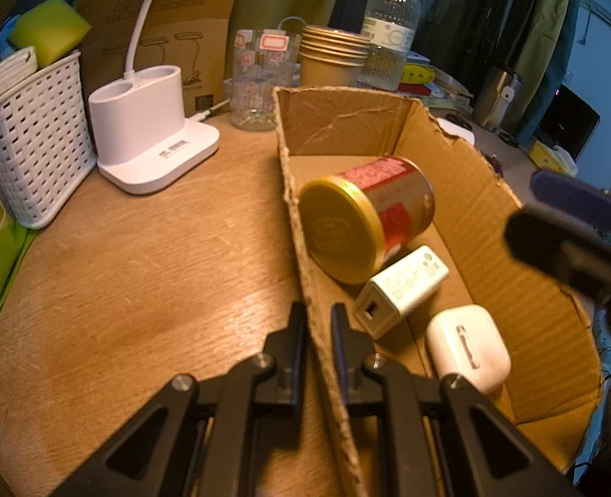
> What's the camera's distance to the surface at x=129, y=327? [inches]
That's 4.3 in.
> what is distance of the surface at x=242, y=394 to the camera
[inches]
I'd estimate 2.5 in.
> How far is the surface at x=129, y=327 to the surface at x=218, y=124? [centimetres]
About 22.0 cm.
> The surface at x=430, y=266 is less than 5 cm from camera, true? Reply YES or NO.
NO
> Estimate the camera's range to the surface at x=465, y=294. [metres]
0.148 m, roughly.
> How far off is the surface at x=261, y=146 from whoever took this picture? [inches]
Looks like 8.8 in.
